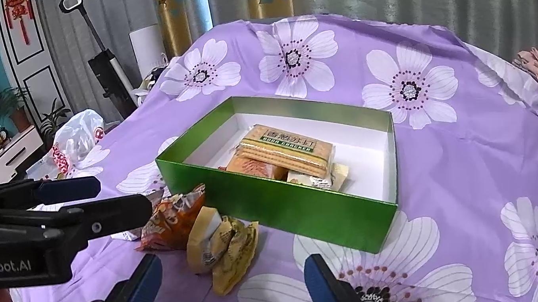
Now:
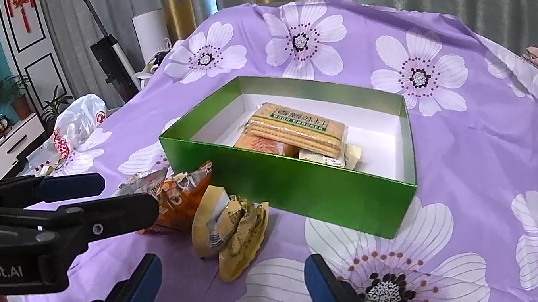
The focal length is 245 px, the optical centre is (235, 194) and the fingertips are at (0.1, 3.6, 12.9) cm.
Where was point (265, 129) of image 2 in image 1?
[255, 151]
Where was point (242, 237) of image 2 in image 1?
[234, 254]
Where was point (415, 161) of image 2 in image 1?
[398, 179]
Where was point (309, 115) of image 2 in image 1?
[298, 136]
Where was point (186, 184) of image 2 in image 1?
[182, 205]
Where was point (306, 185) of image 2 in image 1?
[294, 205]
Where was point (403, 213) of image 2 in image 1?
[387, 229]
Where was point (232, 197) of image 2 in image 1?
[224, 218]
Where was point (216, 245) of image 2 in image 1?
[209, 263]
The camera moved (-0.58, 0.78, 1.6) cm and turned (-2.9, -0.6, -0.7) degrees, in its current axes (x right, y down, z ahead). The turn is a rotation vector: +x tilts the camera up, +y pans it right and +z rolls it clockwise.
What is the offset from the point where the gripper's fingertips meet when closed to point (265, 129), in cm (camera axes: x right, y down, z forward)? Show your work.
In image 1: (255, 151)
Lens distortion: small
Corrected for the turn = (255, 151) rotated by (2.9, 0.6, 0.7) degrees = (258, 138)
Parallax in y = 138 - 129 = 9 px, too small to triangulate
Estimated depth ≈ 25.1 cm
Right of the camera ≈ 3.1 cm
Down from the camera ≈ -7.0 cm
From the fingertips = (right, down, depth) - fingertips = (3.1, -7.0, 25.1) - (0.1, 3.6, 12.9) = (3.0, -10.6, 12.2) cm
Would closing now pinch that exact spot? no
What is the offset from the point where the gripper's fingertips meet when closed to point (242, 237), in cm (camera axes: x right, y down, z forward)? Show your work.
In image 1: (234, 254)
Lens distortion: small
Corrected for the turn = (234, 254) rotated by (2.9, 0.6, 0.7) degrees = (236, 241)
Parallax in x = 236 - 242 = -6 px, too small to triangulate
Estimated depth ≈ 19.8 cm
Right of the camera = (x - centre x) × depth / focal length = (242 - 235) × 19.8 / 245 = 0.6 cm
Down from the camera = (y - centre y) × depth / focal length = (237 - 194) × 19.8 / 245 = 3.5 cm
From the fingertips = (right, down, depth) - fingertips = (0.6, 3.5, 19.8) - (0.1, 3.6, 12.9) = (0.5, -0.1, 6.9) cm
Would closing now pinch that exact spot? no
